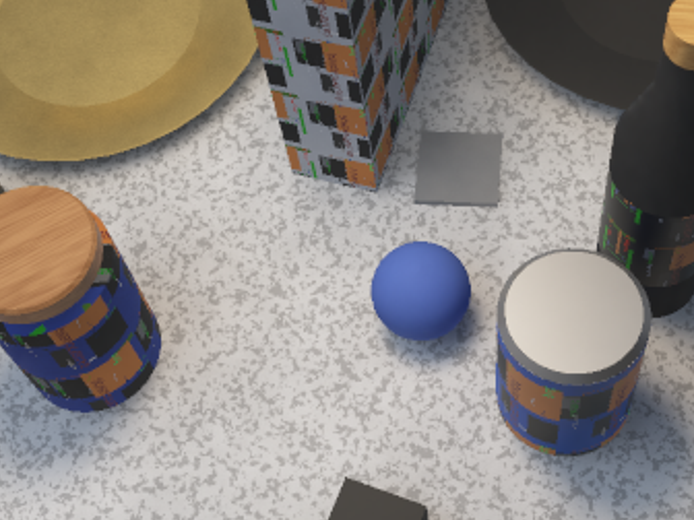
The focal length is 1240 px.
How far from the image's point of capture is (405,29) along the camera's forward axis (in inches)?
29.34

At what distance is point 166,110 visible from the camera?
0.805 metres

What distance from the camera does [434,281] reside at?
68.1 cm

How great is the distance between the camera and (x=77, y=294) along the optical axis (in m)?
0.619

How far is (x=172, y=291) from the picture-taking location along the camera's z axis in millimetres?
757

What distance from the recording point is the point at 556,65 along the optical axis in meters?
0.787
